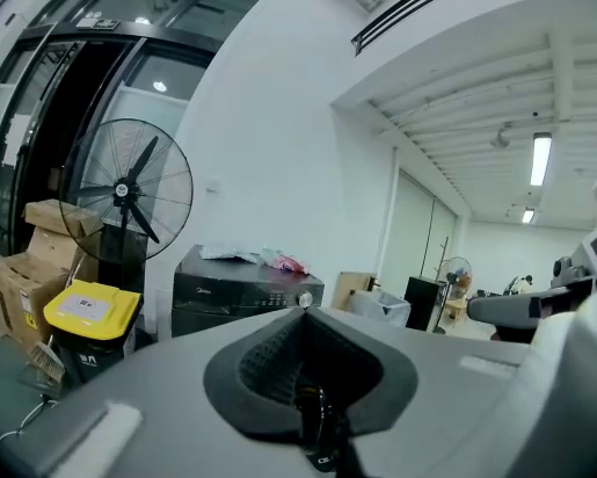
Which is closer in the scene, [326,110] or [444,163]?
[326,110]

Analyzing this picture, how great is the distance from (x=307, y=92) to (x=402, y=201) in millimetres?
2105

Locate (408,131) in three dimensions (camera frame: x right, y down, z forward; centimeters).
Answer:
(150.4, -144.7, 187.2)

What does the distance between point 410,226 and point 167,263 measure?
328.3cm

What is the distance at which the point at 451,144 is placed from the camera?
5.702ft

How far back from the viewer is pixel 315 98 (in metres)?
1.357

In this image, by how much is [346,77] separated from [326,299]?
2.259m

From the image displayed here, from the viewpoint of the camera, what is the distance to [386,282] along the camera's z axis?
8.191ft

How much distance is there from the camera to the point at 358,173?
1.737m

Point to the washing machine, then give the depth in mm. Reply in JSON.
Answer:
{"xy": [232, 283], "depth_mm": 575}

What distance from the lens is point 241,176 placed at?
122.2cm

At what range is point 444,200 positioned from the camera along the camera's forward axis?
3.181 metres

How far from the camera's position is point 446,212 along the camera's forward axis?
355.5cm

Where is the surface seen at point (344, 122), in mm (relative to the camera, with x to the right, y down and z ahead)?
(478, -1210, 1551)

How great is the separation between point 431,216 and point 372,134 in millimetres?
2458

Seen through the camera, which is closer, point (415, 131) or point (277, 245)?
point (277, 245)

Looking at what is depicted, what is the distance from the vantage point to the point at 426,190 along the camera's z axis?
2845 mm

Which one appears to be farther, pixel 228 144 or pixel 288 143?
pixel 288 143
